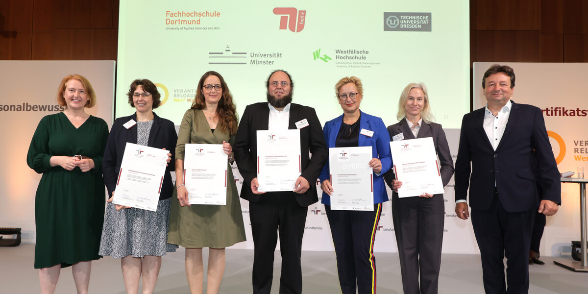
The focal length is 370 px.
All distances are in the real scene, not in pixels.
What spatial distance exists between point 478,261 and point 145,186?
4110 mm

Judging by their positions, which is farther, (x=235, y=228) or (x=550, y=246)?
(x=550, y=246)

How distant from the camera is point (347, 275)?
2.54 m

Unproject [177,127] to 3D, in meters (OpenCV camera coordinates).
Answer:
(-1.63, -0.28, 5.13)

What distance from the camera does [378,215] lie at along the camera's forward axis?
2.53 metres

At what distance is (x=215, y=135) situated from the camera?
2570mm

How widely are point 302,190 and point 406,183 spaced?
715 millimetres

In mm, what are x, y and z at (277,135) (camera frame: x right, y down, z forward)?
(-109, -73, 2436)

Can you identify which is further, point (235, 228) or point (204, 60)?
point (204, 60)

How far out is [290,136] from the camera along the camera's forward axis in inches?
96.0

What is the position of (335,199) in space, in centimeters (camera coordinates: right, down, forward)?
(28, 35, 247)

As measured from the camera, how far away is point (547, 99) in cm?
512

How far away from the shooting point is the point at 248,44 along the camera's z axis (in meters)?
4.94

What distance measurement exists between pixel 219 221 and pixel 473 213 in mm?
1695

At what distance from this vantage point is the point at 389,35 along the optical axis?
193 inches

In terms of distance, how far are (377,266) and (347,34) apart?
2.97m

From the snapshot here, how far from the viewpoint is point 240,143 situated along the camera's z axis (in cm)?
252

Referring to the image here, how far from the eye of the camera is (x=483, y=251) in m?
2.33

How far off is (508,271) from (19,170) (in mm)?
6283

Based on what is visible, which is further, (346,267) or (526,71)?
(526,71)

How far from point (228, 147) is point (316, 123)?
63 cm
